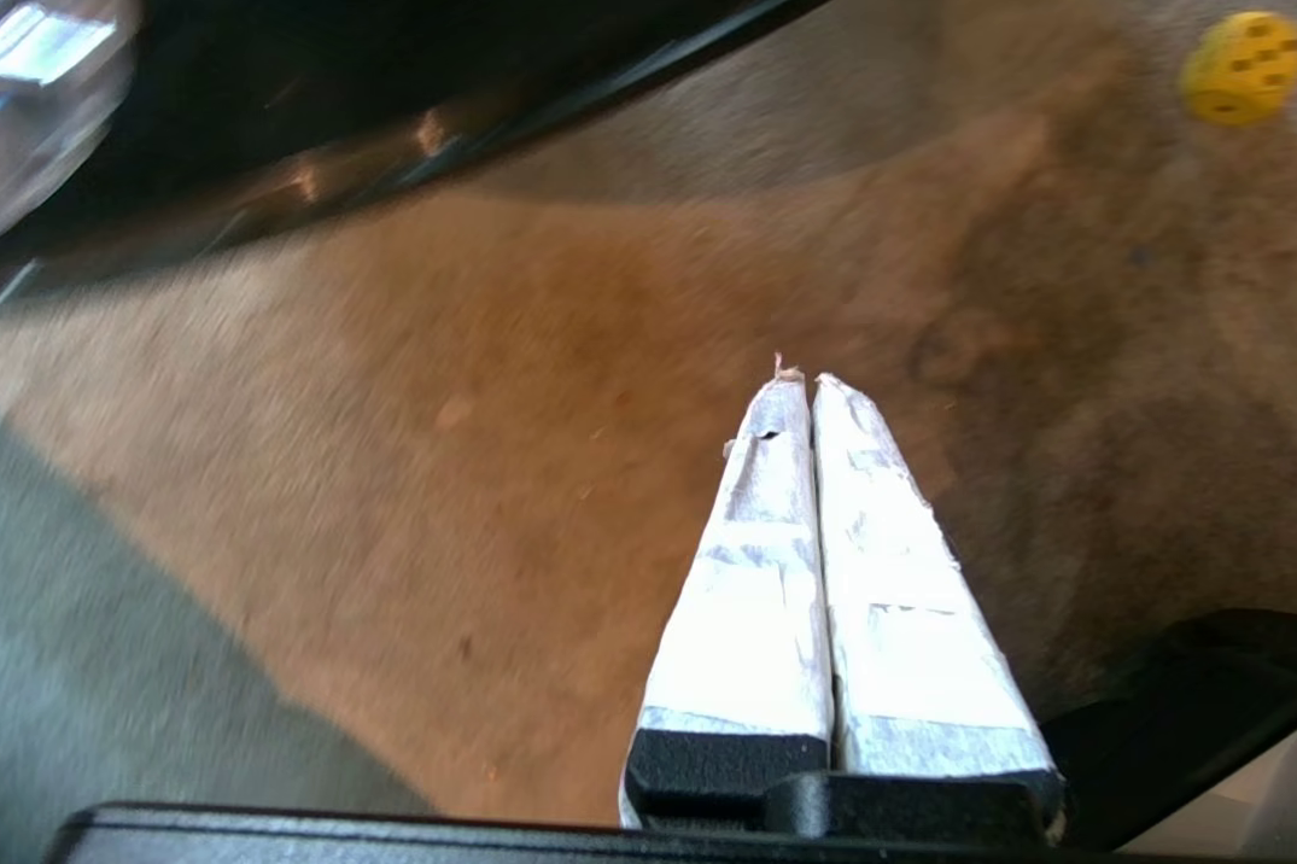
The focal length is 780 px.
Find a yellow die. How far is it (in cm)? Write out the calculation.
Location: (1244, 69)
Edges: (1202, 41), (1288, 96)
Apparent size = √((1288 − 1202)² + (96 − 41)²) = 102 px
Real size ≈ 6.3 cm
Distance = focal length × real size / apparent size = 780 × 6.3 / 102 = 48.2 cm
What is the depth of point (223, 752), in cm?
58.8
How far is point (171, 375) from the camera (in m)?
0.56
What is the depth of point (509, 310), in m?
0.55
